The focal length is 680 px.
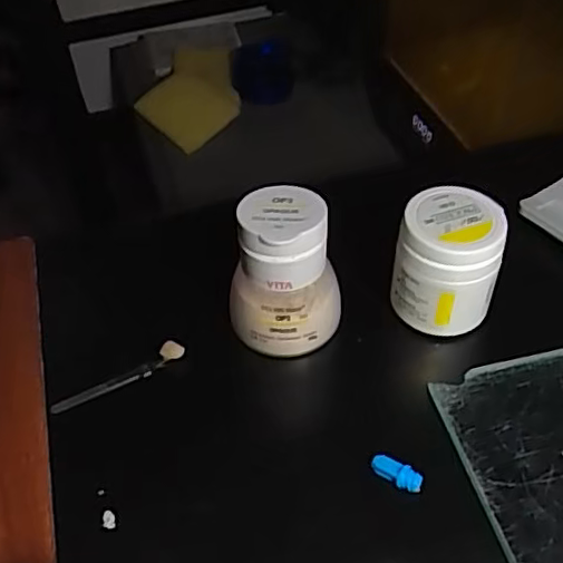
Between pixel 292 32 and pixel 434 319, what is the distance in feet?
2.09

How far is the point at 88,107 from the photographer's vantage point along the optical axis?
105.3 centimetres

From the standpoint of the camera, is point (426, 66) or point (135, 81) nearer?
point (426, 66)

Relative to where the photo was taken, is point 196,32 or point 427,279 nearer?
point 427,279

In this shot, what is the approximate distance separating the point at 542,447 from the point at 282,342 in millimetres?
111

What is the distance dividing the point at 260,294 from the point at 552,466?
0.13 metres

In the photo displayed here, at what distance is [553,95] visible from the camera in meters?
0.69

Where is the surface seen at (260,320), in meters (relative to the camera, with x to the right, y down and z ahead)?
(-0.009, 0.017, 0.289)

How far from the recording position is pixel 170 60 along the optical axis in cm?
84.0

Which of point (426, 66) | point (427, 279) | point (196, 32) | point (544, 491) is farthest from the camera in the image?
point (196, 32)

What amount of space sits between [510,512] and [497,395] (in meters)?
0.05

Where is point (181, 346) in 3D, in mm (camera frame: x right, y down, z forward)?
(-44, 28, 300)

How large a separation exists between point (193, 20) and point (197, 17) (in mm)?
50

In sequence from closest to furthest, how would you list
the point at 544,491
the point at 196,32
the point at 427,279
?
the point at 544,491 < the point at 427,279 < the point at 196,32

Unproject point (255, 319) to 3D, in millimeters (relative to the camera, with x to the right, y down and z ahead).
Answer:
(-11, 16, 290)

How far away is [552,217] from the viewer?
34.4cm

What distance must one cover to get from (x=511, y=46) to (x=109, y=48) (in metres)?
0.61

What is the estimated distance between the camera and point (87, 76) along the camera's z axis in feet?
3.34

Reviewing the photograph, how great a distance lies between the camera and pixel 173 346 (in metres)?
0.30

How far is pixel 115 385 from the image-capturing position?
0.30 meters

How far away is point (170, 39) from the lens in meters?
0.95

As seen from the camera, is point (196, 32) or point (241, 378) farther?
point (196, 32)

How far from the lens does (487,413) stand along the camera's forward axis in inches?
10.83
